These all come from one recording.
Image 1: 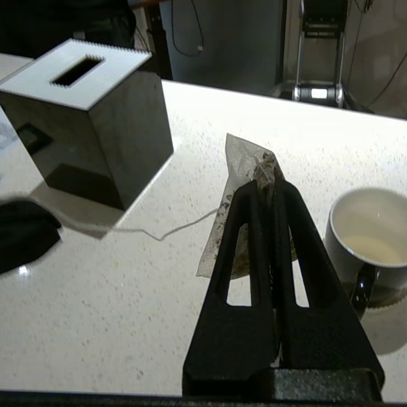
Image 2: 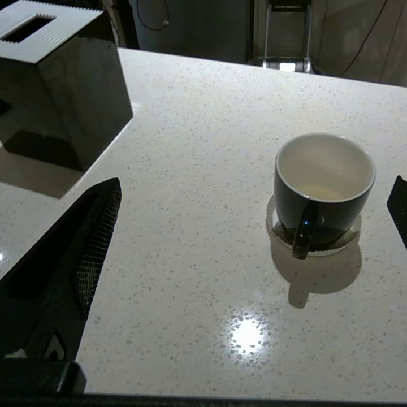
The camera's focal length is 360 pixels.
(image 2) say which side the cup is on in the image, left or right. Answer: Right.
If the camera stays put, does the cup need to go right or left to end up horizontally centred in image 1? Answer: Left.
